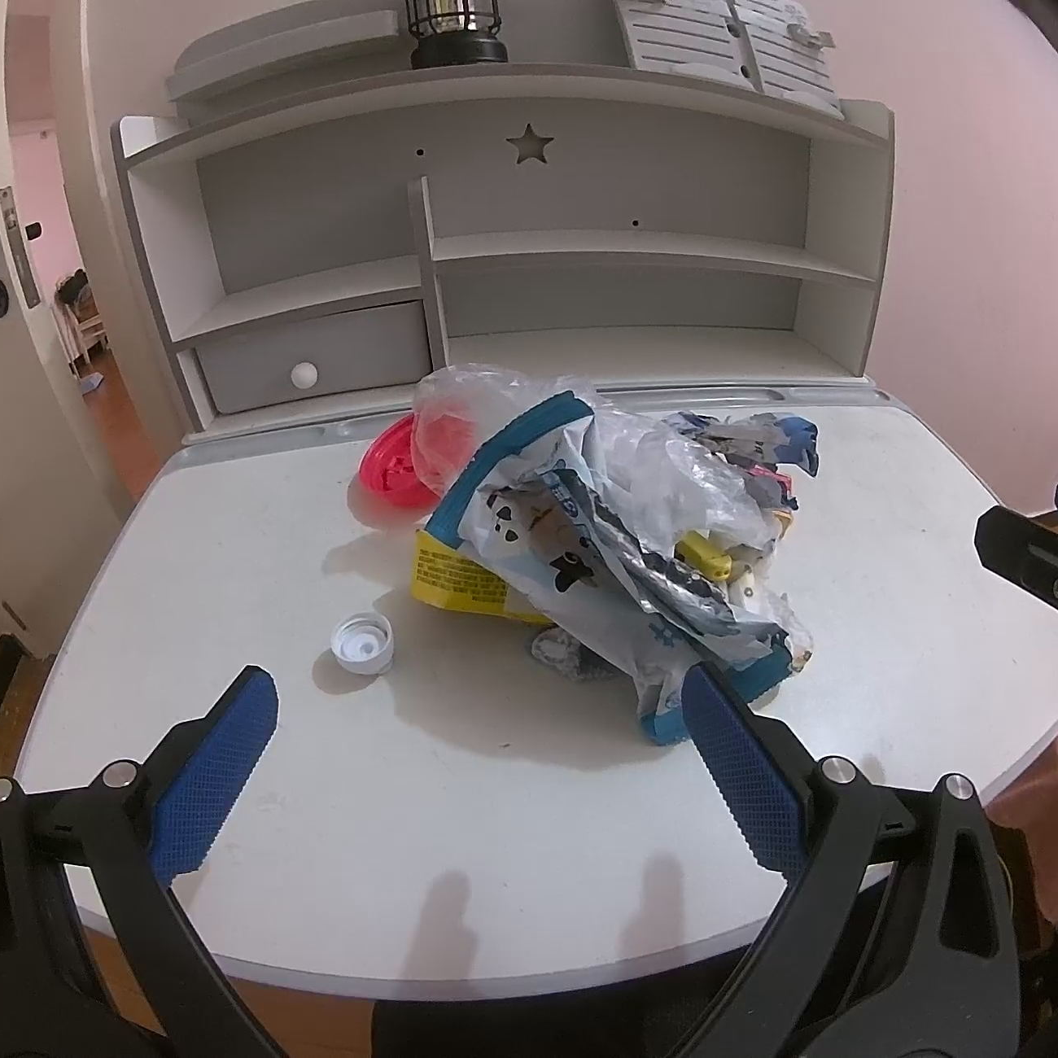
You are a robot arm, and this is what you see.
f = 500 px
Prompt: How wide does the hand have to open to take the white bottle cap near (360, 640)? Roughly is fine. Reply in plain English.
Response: Close to 0.03 m.

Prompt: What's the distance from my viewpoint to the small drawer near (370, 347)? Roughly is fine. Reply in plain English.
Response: I'd say 0.43 m.

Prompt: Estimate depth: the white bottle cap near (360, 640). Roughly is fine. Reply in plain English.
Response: Maybe 0.23 m.

